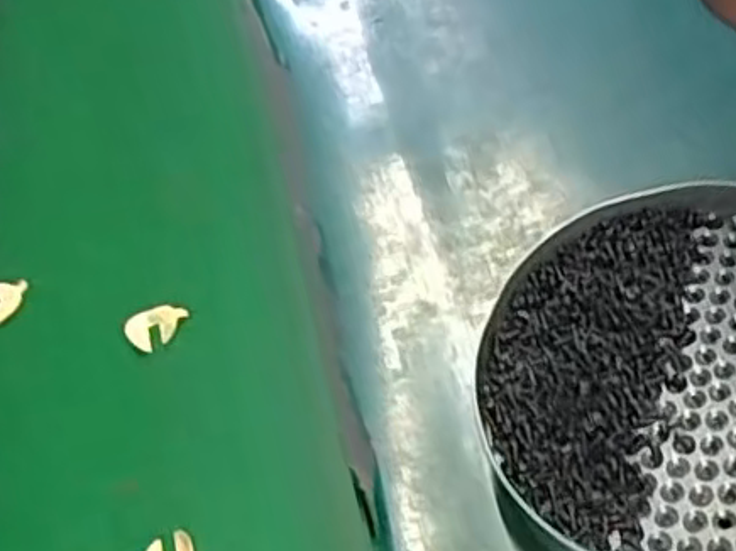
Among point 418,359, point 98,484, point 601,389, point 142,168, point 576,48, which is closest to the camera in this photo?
point 601,389

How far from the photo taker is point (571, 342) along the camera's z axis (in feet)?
0.819

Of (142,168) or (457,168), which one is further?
(142,168)

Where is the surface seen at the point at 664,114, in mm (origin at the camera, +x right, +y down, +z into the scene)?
(99, -54, 311)

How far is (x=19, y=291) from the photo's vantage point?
372 mm

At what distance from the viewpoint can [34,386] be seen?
34.4 cm

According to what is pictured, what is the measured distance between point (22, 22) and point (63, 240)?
0.143 meters

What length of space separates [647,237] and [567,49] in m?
0.110

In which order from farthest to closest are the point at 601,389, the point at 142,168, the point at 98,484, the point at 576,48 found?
1. the point at 142,168
2. the point at 576,48
3. the point at 98,484
4. the point at 601,389

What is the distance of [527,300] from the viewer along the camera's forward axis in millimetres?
265

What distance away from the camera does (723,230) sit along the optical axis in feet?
0.865

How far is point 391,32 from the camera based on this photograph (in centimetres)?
37.7

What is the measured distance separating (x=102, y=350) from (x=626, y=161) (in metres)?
0.188

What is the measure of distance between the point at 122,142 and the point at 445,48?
142 mm

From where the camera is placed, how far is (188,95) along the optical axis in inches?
16.98

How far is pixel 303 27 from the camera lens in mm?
392

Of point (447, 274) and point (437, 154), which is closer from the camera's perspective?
point (447, 274)

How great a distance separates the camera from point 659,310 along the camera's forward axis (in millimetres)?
251

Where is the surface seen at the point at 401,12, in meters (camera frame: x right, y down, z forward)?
(0.015, -0.105, 0.387)

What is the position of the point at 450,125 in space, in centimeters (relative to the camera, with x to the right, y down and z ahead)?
(3.1, -5.3, 34.3)

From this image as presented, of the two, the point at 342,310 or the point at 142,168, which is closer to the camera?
the point at 342,310

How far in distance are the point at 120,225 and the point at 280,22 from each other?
10.2cm

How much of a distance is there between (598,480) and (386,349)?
80mm
